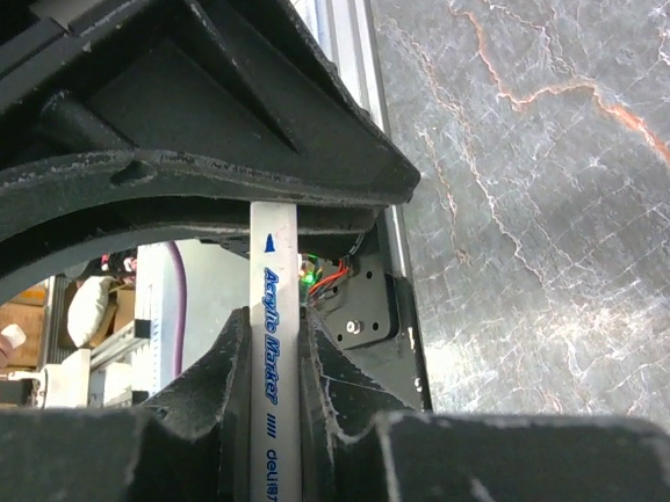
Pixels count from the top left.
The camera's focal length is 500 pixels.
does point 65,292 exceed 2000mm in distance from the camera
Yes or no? Yes.
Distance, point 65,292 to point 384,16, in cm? Around 352.1cm.
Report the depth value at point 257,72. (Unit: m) Around 0.131m.
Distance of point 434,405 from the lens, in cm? Around 33.1cm.
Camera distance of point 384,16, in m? Around 0.442m.
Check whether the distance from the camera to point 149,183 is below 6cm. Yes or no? No.
